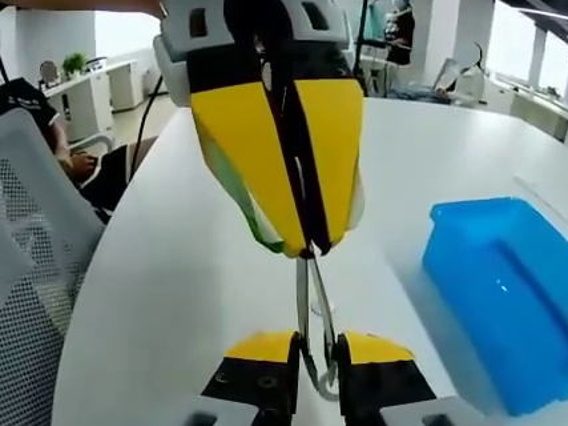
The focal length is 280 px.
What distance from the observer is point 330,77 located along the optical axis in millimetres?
78

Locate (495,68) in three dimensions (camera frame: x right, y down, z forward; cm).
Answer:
(360.6, -255.3, 338.6)

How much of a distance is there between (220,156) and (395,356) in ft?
0.266

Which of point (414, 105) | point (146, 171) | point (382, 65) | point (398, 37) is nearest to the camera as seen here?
point (146, 171)

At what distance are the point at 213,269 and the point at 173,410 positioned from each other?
0.542 ft

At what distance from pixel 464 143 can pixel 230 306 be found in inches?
20.30

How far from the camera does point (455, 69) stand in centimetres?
180.6

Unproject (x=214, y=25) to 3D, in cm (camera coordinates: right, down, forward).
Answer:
(-2.7, -6.5, 8.2)

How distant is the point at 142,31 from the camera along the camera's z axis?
3183 millimetres

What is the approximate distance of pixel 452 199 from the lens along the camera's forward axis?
29.2 cm

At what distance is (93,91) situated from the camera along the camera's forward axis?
2.349 meters

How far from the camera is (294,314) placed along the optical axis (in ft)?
0.592

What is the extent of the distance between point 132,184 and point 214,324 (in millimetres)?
235

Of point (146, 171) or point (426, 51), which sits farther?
point (426, 51)

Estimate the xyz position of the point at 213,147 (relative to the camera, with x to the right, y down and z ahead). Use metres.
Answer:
(-0.018, -0.017, 0.069)

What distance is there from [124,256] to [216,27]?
211 mm

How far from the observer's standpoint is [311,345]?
0.160 meters

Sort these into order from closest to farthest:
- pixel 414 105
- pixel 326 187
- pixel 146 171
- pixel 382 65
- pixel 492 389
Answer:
pixel 326 187
pixel 492 389
pixel 146 171
pixel 414 105
pixel 382 65

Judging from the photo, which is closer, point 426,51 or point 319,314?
point 319,314

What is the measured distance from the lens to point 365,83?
2.015 metres

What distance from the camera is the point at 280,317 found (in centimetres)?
17.9

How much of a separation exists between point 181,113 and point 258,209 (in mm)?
594

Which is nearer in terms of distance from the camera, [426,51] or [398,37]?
[398,37]
